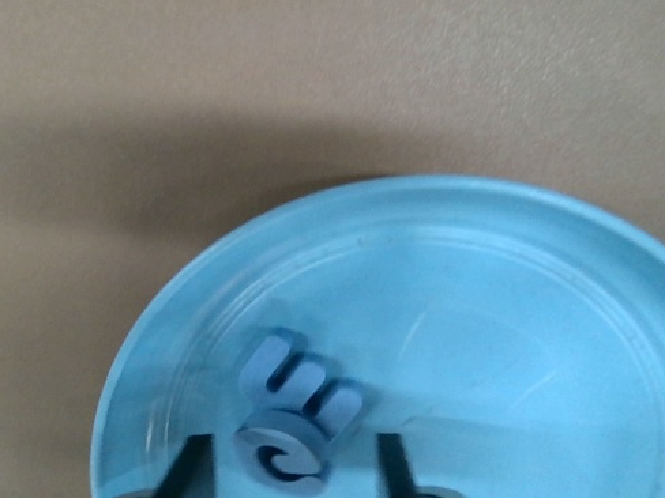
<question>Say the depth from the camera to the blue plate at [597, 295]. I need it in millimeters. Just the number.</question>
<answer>152</answer>
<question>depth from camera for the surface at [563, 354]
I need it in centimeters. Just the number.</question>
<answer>15.9</answer>
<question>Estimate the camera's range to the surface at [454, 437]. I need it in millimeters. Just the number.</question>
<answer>167</answer>
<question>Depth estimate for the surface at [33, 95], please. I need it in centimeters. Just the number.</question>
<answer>15.5</answer>
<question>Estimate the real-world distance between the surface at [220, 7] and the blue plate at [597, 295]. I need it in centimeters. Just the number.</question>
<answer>13.4</answer>
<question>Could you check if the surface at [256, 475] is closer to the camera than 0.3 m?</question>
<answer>yes</answer>
